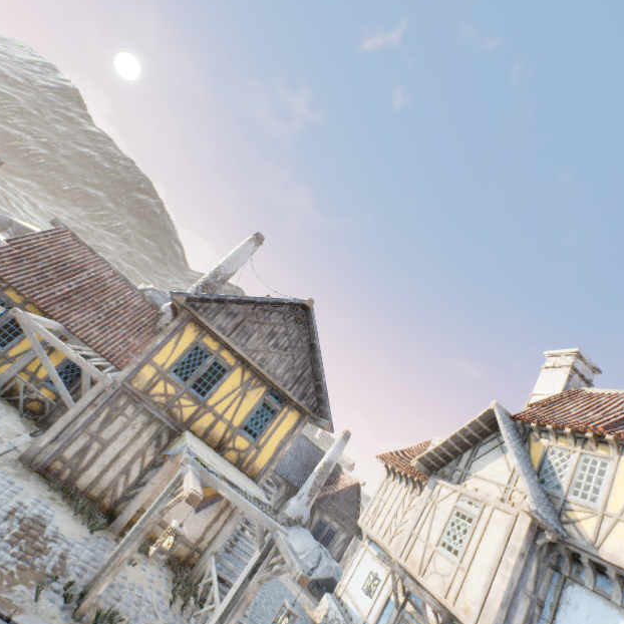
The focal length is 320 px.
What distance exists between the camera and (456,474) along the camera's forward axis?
11.5 metres

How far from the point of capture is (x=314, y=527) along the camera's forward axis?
855 inches

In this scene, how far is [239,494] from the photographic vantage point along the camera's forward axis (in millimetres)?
7910

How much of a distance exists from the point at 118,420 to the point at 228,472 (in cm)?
378

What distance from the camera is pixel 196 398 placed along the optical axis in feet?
34.5

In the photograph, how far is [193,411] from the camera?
1044cm

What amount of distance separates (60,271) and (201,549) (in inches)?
459

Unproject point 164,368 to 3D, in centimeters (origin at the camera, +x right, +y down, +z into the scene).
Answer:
(-476, 183, 1032)

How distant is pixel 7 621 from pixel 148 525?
213cm

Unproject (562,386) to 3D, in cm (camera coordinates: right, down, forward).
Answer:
(1002, 300, 1288)

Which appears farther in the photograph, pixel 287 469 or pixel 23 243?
pixel 287 469

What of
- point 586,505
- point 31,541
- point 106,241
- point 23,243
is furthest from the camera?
point 106,241

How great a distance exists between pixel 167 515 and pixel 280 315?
714cm

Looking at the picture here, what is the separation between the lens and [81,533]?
8.01 m

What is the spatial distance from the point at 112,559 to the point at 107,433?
380 cm

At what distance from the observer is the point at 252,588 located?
23.0ft

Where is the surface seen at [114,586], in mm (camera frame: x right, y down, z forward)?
(-4451, 6192, 7269)

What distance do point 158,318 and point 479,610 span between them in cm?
1481

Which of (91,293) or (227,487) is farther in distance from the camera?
(91,293)

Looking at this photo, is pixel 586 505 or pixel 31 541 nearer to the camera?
pixel 31 541

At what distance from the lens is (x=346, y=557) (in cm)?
4833

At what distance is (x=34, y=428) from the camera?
10787 millimetres

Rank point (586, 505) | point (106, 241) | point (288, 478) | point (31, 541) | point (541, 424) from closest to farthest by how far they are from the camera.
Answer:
point (31, 541) < point (586, 505) < point (541, 424) < point (288, 478) < point (106, 241)
